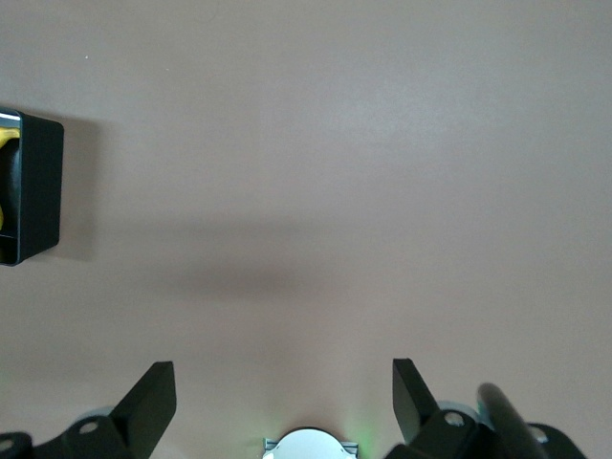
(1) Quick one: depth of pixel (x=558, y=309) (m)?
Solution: In camera coordinates, pixel (x=558, y=309) has a depth of 0.652 m.
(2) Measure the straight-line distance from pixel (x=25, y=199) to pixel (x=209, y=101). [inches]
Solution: The segment joining pixel (x=25, y=199) and pixel (x=209, y=101) has a length of 12.6 in.
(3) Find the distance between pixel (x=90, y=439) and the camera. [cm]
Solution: From where the picture was taken, pixel (x=90, y=439) is about 9.8 cm away.
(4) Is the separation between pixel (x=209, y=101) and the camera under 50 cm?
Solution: No
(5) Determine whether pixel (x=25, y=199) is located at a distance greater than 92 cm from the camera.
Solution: No
